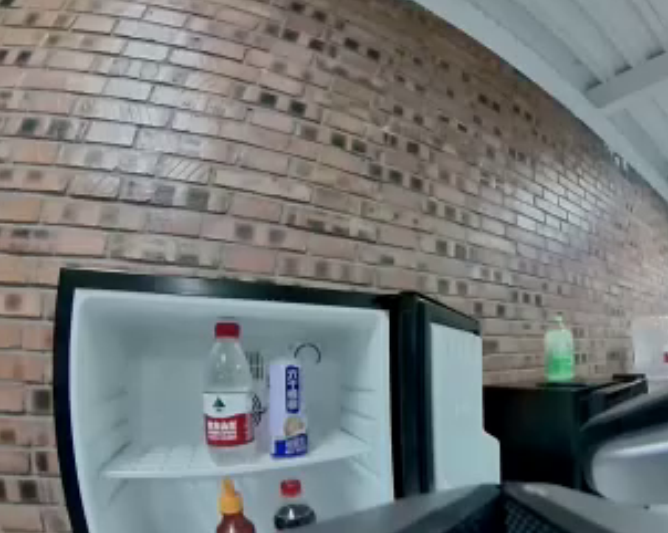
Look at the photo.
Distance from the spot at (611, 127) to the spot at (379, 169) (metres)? 1.808 metres.
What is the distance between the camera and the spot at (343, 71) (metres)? 1.004 metres.
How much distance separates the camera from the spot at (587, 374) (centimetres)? 111.0 centimetres.
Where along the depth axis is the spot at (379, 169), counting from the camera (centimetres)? 97.6 centimetres.
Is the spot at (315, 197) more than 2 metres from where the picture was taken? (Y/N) N.
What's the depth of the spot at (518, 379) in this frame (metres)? 0.977 metres.
